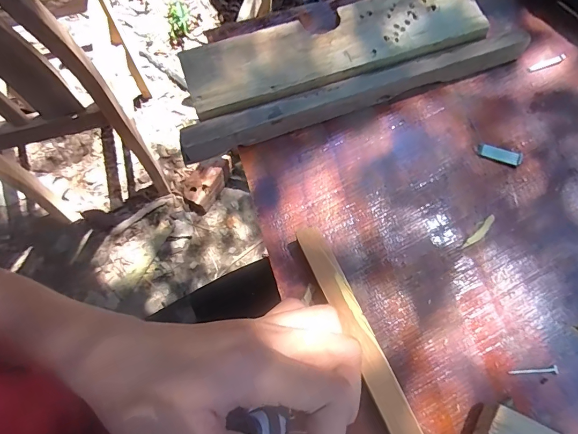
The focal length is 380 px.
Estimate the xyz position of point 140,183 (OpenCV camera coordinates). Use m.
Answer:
(-0.494, -0.112, 1.251)

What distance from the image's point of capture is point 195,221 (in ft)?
3.965

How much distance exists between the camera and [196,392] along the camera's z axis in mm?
167

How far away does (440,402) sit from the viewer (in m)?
0.234

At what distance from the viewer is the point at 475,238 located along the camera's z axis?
26.6cm

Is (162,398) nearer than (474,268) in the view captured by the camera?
Yes

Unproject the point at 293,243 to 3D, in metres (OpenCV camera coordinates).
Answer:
(0.003, 0.018, 0.267)

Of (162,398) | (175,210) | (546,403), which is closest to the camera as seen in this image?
(162,398)

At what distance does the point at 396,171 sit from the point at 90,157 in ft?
4.148

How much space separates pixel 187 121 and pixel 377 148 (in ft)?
3.777

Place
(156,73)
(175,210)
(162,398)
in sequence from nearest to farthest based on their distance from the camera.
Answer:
(162,398), (175,210), (156,73)

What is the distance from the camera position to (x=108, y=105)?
33.06 inches

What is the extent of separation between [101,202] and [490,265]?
1.232 metres

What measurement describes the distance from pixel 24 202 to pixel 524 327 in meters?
1.428

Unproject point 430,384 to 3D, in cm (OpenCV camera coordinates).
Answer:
(8.9, 10.6, 23.8)

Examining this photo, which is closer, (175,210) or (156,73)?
(175,210)

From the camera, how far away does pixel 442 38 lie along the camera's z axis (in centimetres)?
29.7

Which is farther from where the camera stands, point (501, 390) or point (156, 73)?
point (156, 73)

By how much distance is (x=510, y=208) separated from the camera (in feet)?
0.899

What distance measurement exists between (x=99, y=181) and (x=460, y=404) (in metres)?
1.281

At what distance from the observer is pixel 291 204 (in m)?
0.277

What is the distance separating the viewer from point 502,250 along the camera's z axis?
264 mm

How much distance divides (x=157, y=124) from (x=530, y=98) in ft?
4.002
